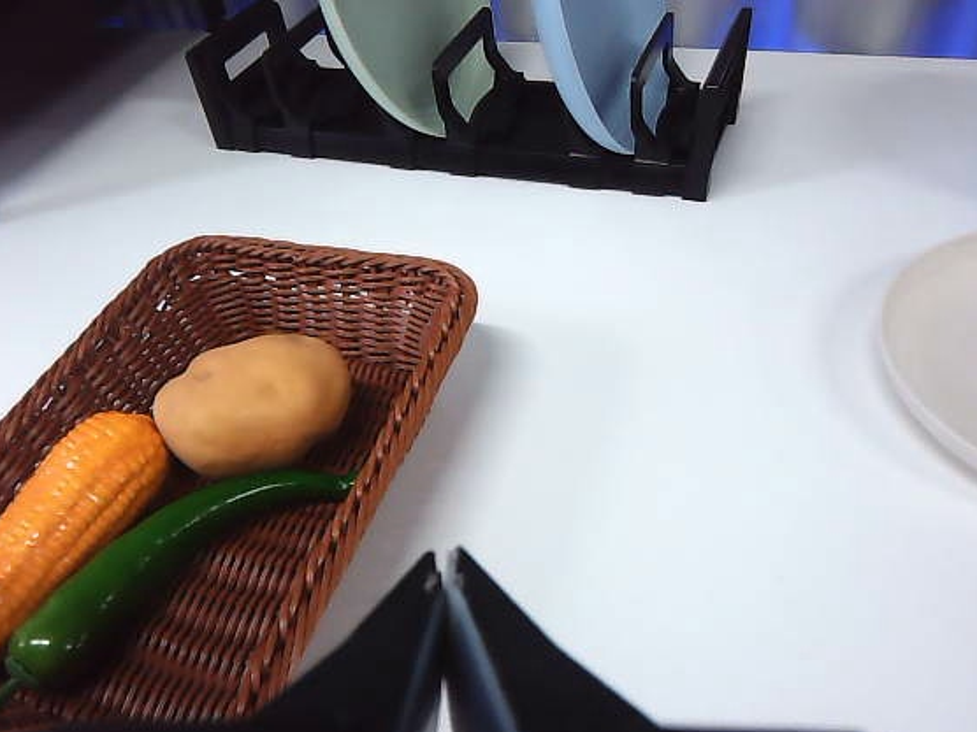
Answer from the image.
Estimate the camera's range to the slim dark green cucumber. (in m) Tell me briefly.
About 0.337 m.
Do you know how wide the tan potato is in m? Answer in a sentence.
It's about 0.061 m across.
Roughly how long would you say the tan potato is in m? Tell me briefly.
Somewhere around 0.091 m.
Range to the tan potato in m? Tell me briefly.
Roughly 0.355 m from the viewpoint.
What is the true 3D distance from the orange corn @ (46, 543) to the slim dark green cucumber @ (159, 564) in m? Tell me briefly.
Just about 0.046 m.
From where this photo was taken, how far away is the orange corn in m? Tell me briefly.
About 0.332 m.
